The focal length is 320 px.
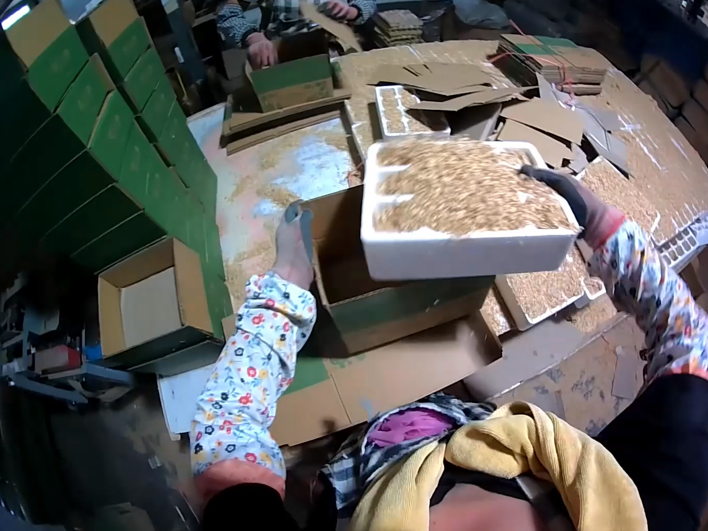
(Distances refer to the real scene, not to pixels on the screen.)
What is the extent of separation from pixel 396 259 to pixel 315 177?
2.151 feet

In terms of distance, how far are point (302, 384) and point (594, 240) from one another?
0.528m

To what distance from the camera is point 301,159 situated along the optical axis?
0.937 m

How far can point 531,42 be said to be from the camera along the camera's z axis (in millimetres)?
879

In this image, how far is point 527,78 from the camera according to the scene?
86.4 cm

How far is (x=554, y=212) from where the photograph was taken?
0.969ft

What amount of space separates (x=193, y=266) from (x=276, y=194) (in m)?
0.394

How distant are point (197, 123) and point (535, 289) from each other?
129.9cm

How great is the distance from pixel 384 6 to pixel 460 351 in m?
2.622

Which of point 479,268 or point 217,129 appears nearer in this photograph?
point 479,268

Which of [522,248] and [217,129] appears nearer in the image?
[522,248]

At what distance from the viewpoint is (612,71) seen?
3.402 feet

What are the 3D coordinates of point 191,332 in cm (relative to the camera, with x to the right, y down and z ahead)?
(-29.4, 12.0, 50.7)

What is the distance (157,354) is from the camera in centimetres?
53.4

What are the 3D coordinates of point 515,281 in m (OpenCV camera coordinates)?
(0.361, 0.038, 0.645)

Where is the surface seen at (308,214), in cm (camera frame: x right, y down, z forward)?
(-6.4, -7.1, 43.5)

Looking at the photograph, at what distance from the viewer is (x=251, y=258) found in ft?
2.680

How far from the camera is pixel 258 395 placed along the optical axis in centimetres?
30.7

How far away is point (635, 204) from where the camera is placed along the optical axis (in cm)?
53.2

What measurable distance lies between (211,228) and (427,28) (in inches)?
108.57
